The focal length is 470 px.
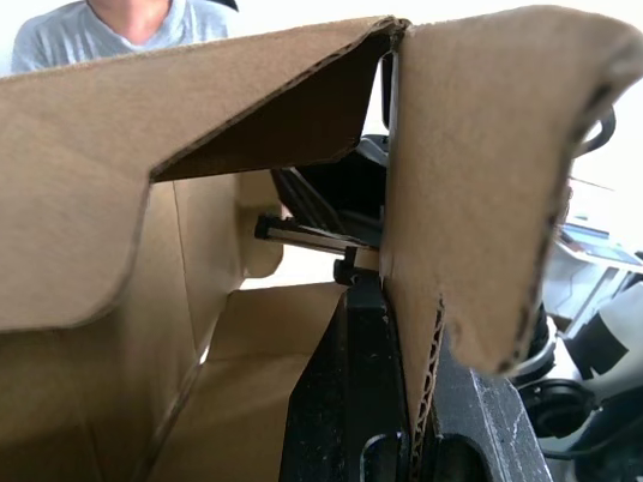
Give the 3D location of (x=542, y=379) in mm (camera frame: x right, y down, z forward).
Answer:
(147, 92, 304)

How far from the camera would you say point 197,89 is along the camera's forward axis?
58 mm

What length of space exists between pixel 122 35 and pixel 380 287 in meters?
0.95

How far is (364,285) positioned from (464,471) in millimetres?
38

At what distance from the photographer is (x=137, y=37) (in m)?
0.88

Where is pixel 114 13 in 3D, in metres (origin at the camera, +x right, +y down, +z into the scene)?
(-0.367, -0.403, 0.854)

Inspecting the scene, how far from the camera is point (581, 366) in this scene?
0.33m

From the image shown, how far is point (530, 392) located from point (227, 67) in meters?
0.32

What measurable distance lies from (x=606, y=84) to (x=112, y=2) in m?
0.98

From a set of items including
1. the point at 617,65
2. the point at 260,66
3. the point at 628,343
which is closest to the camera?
the point at 617,65

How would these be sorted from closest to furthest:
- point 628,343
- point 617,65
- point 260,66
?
point 617,65
point 260,66
point 628,343

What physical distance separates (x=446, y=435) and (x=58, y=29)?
1019 millimetres

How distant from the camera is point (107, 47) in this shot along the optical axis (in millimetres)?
870

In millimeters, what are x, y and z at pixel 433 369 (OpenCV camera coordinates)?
(15, 17, 60)

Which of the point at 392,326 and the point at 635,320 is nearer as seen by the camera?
the point at 392,326

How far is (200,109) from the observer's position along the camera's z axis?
5.8cm

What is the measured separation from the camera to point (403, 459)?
0.06 metres

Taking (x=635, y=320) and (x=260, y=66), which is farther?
(x=635, y=320)

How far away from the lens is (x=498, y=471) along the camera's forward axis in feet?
0.18

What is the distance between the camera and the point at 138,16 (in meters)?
0.86

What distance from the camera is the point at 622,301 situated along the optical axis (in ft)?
1.07
